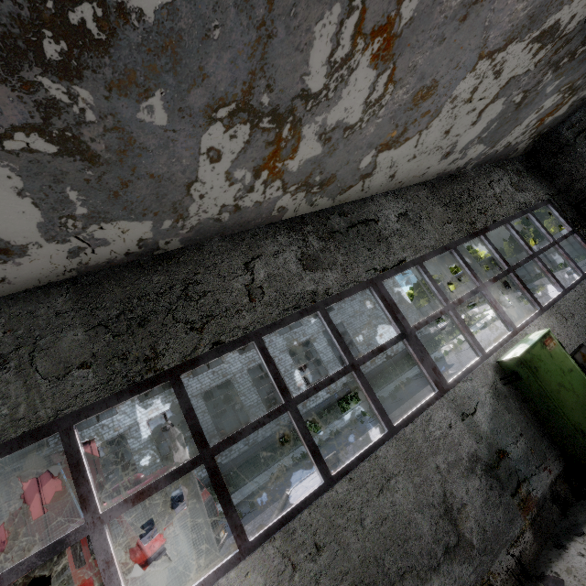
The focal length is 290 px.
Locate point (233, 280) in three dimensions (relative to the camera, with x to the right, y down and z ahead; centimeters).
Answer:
(-100, -21, 496)

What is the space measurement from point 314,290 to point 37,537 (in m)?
10.8

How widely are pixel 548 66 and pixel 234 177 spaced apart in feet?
21.6

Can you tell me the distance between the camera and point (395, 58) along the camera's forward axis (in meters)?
3.63

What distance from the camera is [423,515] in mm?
4285

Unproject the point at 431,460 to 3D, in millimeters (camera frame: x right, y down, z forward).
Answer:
(2214, 2667, 4676)

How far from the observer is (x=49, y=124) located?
7.98ft

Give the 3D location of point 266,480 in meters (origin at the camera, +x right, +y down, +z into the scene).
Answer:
(-1.49, 10.68, 16.72)

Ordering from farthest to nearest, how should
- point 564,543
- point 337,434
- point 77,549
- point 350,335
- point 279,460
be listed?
point 350,335, point 279,460, point 337,434, point 77,549, point 564,543

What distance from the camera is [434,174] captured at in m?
7.72

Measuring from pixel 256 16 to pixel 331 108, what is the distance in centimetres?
159

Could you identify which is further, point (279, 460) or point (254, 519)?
point (279, 460)

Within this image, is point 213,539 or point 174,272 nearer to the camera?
point 174,272

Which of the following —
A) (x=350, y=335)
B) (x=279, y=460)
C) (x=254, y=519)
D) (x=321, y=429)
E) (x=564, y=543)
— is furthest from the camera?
(x=350, y=335)

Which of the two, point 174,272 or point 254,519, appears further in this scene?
point 254,519

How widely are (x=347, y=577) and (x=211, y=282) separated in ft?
14.5

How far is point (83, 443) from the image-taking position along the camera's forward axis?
10648mm

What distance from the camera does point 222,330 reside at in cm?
454

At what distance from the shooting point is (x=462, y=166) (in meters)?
8.24

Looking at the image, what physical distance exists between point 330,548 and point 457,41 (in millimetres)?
6873

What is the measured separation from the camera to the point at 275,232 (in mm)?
5637

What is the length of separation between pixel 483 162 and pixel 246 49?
29.3 ft

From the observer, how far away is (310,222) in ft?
19.7
